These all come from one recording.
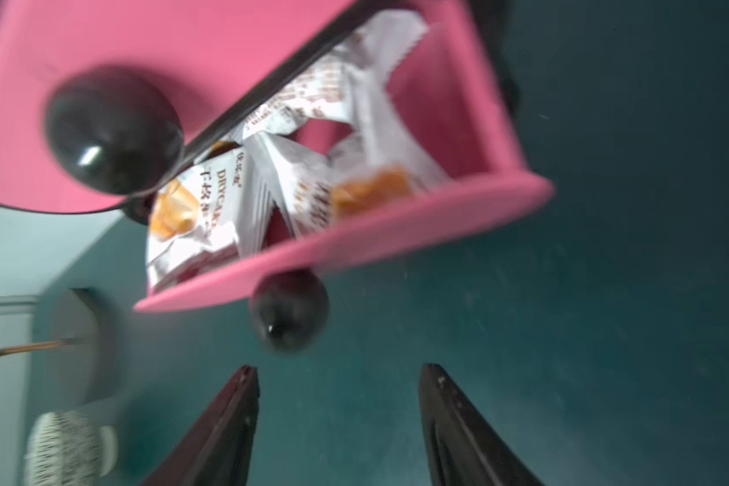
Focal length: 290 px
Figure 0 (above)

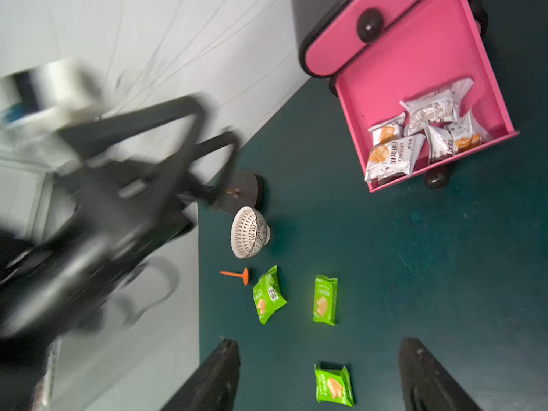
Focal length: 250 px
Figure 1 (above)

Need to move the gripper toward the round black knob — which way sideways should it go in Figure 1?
right
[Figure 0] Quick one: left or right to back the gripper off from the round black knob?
right
